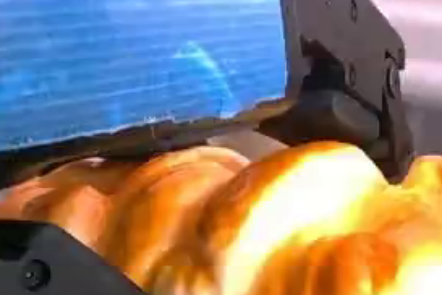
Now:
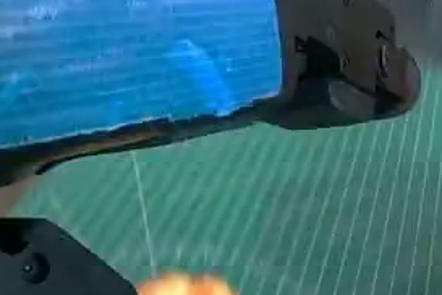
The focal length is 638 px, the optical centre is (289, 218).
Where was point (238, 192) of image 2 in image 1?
out of view
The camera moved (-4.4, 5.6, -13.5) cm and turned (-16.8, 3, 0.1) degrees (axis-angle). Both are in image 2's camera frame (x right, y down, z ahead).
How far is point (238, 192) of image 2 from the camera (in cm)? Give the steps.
In image 1: out of view, so can't triangulate
Depth by eye ≈ 38.4 cm
